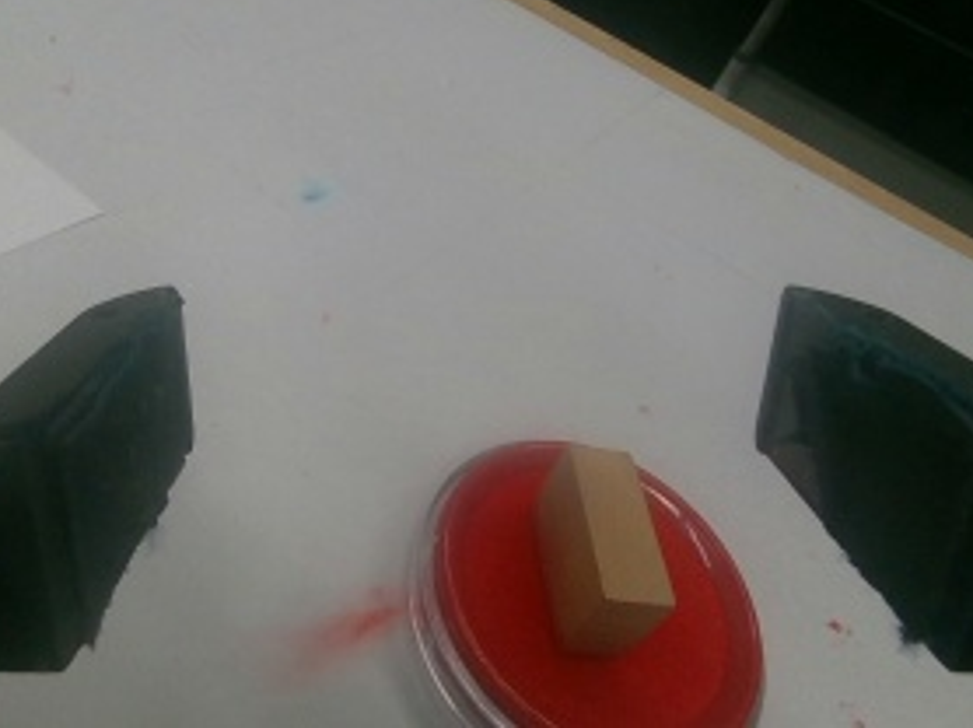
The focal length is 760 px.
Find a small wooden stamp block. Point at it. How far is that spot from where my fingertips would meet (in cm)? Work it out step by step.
Where the fingertips would meet: at (475, 352), depth ≈ 11.2 cm
Small wooden stamp block: at (603, 547), depth ≈ 14.2 cm
Ahead = object depth - fingertip depth = 14.2 - 11.2 = 3.0 cm
Right of the fingertips ≈ 2.6 cm
Down from the fingertips ≈ 3.8 cm
Distance = √(ahead² + right² + down²) = √(3.0² + 2.6² + 3.8²) = 5.5 cm
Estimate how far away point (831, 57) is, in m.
1.43
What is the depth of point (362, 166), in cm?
28.5
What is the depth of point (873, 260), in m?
0.36
